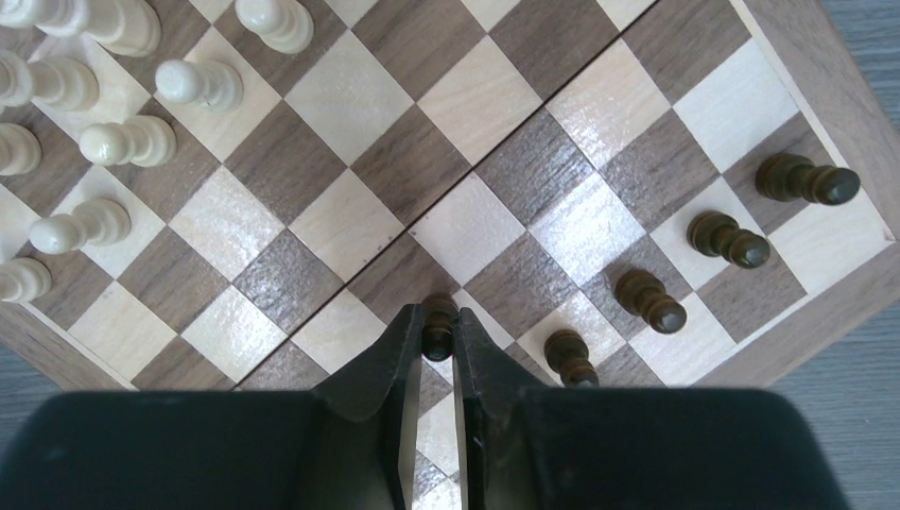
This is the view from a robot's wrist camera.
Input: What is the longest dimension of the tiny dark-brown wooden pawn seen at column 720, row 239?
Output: 1 in.
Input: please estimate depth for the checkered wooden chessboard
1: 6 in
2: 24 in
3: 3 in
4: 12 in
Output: 1
